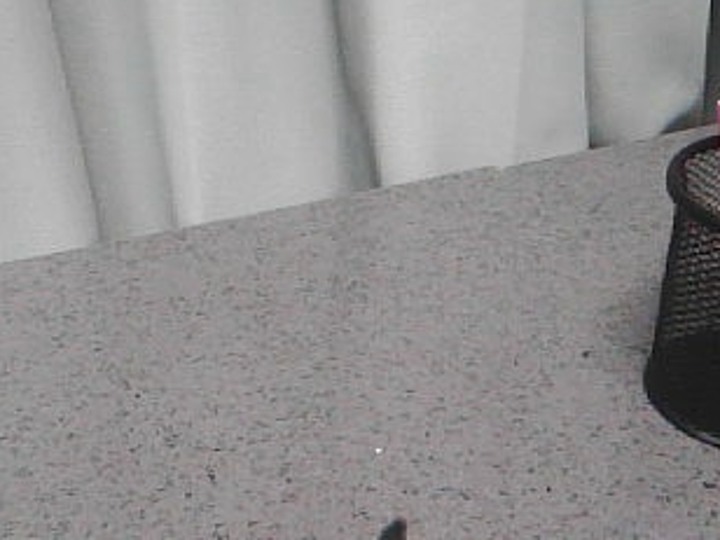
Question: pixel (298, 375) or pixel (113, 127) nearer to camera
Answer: pixel (298, 375)

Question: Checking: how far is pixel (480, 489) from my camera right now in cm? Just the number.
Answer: 41.9

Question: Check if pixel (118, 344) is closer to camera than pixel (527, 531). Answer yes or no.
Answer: no

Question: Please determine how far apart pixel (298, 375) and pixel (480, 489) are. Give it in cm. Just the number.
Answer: 9.8

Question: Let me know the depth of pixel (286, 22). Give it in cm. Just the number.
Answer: 55.9

